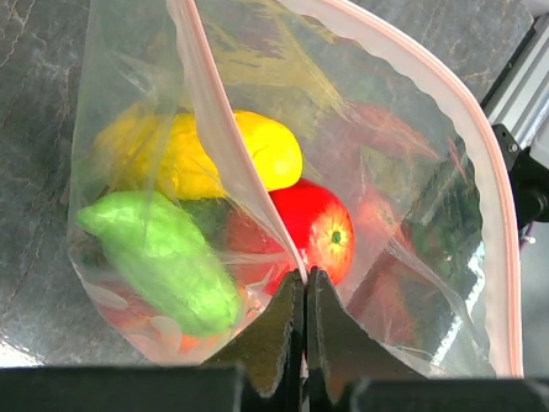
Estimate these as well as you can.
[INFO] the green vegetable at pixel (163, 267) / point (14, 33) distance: 24.6 cm
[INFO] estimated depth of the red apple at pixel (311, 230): 27.2 cm
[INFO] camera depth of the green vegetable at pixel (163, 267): 24.2 cm
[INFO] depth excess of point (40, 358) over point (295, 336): 27.8 cm
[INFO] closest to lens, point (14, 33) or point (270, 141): point (270, 141)
